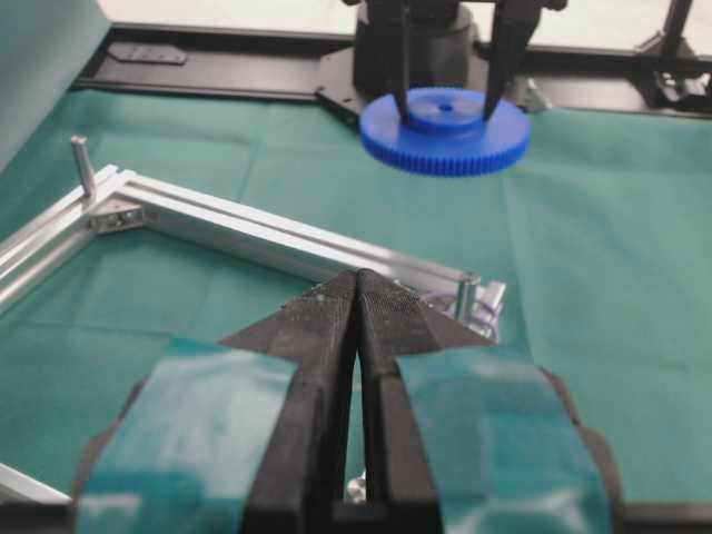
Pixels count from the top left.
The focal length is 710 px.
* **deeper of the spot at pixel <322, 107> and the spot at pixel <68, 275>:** spot at pixel <322, 107>
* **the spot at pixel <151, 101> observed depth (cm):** 71.3
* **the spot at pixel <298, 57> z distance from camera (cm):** 80.1
